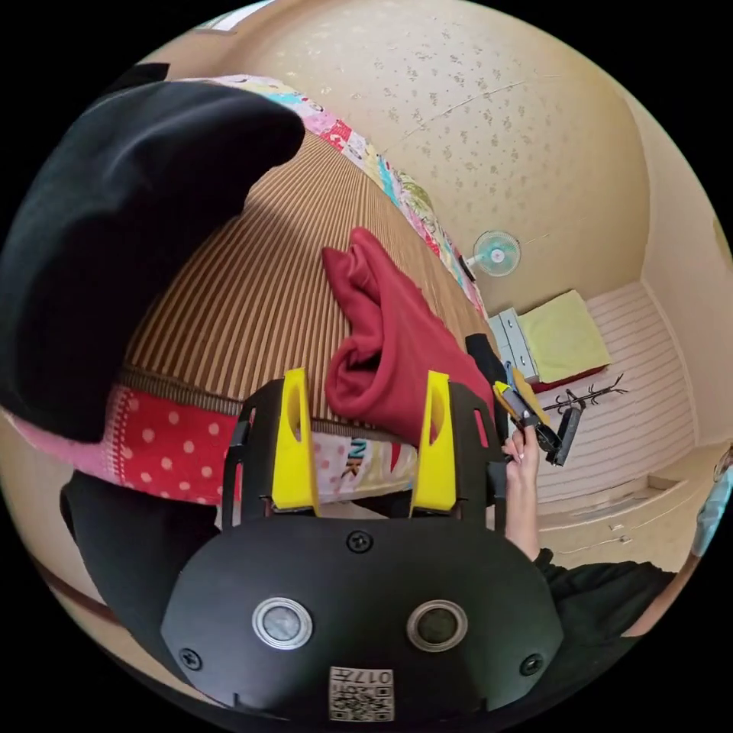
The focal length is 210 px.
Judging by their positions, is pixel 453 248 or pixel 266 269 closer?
pixel 266 269

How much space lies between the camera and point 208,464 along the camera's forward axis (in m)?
0.147

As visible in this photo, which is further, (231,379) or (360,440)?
(360,440)

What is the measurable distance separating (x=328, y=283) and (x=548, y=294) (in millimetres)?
3497

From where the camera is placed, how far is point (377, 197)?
2.238ft

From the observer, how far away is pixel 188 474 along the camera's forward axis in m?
0.135

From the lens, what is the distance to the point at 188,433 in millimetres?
139

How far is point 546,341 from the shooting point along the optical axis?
2.337 m

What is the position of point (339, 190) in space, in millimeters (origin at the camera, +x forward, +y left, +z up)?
(467, 85, 515)

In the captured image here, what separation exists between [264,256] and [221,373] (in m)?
0.171

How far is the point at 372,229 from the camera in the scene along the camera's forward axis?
53.3 cm

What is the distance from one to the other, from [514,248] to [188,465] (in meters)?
2.322

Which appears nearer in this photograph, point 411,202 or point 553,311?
point 411,202

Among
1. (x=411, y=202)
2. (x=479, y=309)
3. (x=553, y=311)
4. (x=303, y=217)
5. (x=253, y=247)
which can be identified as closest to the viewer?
(x=253, y=247)

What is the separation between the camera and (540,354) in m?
2.372

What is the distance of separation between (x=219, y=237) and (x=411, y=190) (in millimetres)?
1616

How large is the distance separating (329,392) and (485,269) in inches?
85.77

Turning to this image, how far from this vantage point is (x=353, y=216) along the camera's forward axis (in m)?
0.471

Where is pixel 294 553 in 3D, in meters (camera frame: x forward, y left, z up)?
(0.042, 0.019, -0.046)

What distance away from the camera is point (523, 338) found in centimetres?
245.9

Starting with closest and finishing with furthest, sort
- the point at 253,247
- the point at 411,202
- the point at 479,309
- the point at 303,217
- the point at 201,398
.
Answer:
1. the point at 201,398
2. the point at 253,247
3. the point at 303,217
4. the point at 411,202
5. the point at 479,309

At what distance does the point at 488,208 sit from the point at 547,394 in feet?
8.251

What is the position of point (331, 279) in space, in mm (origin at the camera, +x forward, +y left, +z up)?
(301, 57, 144)
